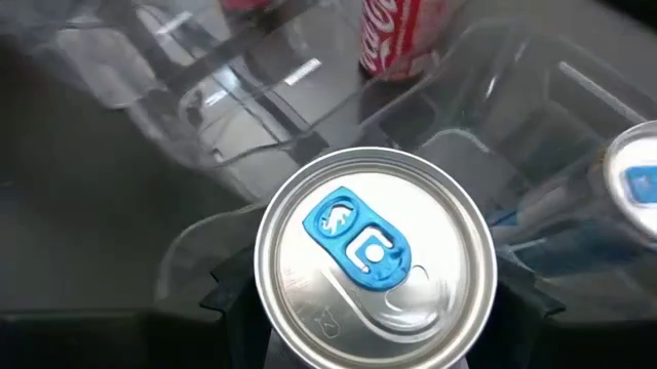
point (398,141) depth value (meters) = 0.291
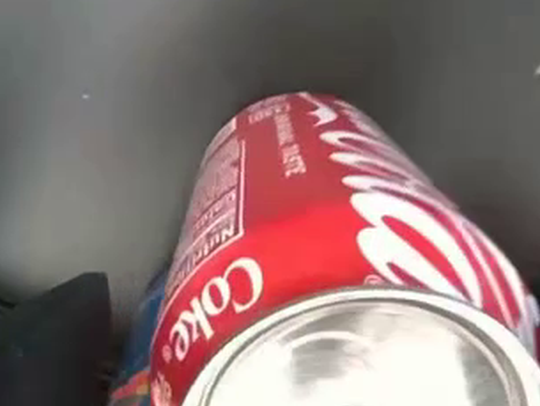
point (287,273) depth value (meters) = 0.080
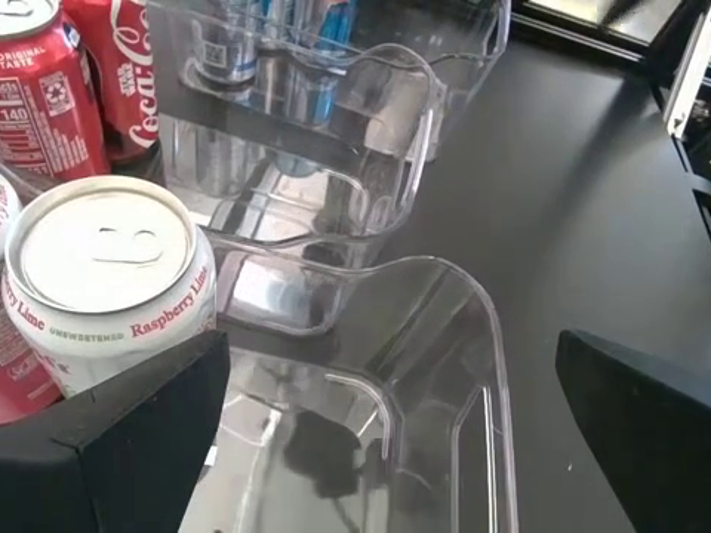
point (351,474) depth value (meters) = 0.241
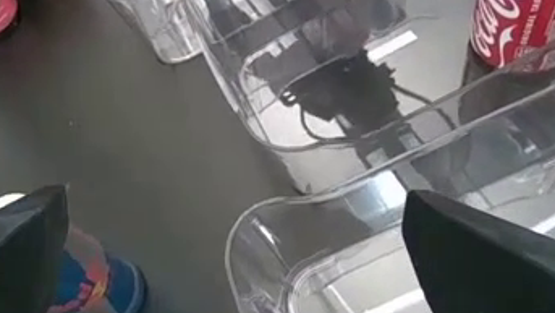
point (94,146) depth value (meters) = 0.443
